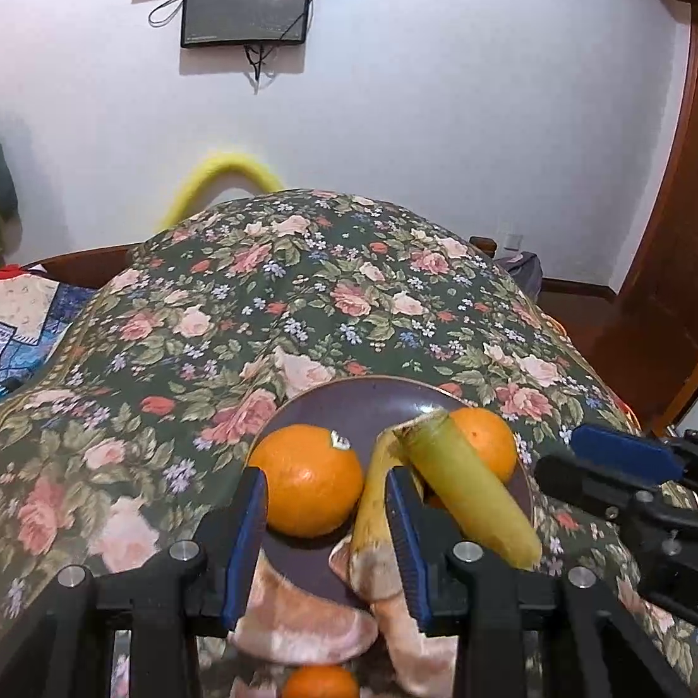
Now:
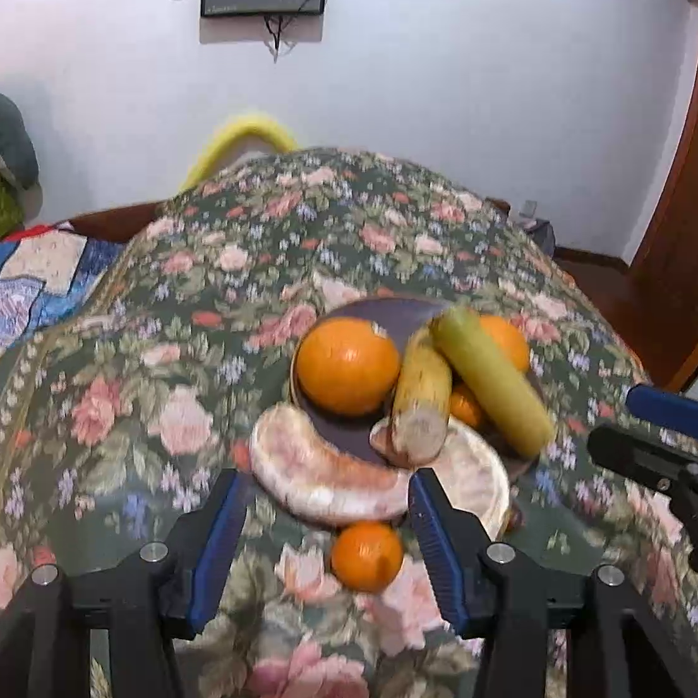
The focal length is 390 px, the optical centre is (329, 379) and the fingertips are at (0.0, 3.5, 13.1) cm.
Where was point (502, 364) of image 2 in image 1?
[482, 477]
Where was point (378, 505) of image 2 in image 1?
[331, 652]
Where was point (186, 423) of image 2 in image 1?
[130, 539]
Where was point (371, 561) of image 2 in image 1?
out of view
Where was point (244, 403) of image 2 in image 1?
[190, 519]
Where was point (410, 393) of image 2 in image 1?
[370, 530]
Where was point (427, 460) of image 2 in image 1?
[386, 598]
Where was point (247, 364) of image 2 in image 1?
[196, 468]
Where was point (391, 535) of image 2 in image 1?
[346, 676]
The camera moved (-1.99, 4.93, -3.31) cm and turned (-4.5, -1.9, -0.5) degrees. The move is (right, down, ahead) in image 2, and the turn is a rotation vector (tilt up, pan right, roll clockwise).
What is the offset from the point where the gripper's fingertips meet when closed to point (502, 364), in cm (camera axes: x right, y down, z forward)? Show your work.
Match in image 1: (482, 477)
Lens distortion: too large to triangulate
Estimated depth: about 22.7 cm
Right of the camera: about 10.8 cm
Down from the camera: about -1.0 cm
Offset = (right, down, depth) - fingertips = (10.8, -1.0, 22.7) - (0.0, 3.5, 13.1) = (10.8, -4.5, 9.6) cm
Between the fingers? no
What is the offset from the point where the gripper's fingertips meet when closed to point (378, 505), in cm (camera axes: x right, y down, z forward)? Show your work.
Match in image 1: (331, 652)
Lens distortion: too large to triangulate
Estimated depth: about 19.0 cm
Right of the camera: about 2.5 cm
Down from the camera: about 6.4 cm
Offset = (right, down, depth) - fingertips = (2.5, 6.4, 19.0) - (0.0, 3.5, 13.1) = (2.5, 2.9, 5.9) cm
Between the fingers? no
